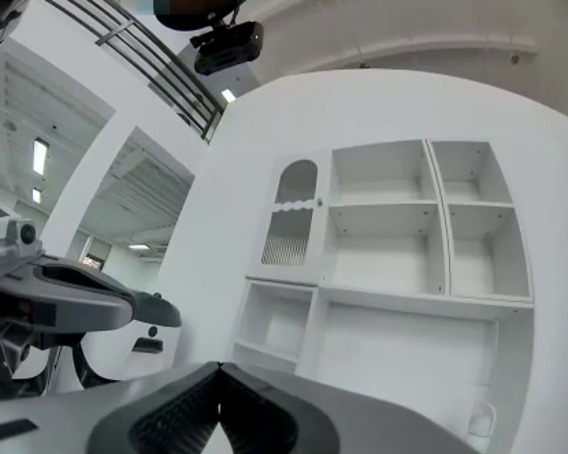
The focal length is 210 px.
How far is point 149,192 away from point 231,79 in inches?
121.36

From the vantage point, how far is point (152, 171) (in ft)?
7.544

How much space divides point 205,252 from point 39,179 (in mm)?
4429

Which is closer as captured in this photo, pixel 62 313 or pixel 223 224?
pixel 62 313

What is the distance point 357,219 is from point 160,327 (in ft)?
3.314

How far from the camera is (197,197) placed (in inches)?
70.51

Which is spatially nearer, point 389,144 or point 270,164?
point 389,144

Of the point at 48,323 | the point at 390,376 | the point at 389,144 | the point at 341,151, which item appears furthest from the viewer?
the point at 341,151

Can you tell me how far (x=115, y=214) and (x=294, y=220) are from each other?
4.301 meters

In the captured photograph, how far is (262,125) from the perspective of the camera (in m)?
1.918

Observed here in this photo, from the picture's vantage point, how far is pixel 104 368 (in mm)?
482

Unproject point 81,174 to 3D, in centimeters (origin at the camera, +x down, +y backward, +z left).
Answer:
(-45.8, -100.6, 135.9)

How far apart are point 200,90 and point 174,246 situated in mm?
2146

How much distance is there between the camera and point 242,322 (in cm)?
73.6

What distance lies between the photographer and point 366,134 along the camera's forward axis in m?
1.322

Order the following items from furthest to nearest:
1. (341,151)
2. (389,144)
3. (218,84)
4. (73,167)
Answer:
1. (218,84)
2. (73,167)
3. (341,151)
4. (389,144)

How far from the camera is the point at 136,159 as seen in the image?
1.978 meters

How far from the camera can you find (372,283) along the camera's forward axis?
862 mm

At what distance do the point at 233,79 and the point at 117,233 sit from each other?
15.541 feet

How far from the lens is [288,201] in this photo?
3.044ft

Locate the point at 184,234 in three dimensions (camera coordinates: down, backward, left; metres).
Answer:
(0.043, -1.614, 0.840)

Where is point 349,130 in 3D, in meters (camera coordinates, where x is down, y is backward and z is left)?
(-0.639, -1.397, -0.451)

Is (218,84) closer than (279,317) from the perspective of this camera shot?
No
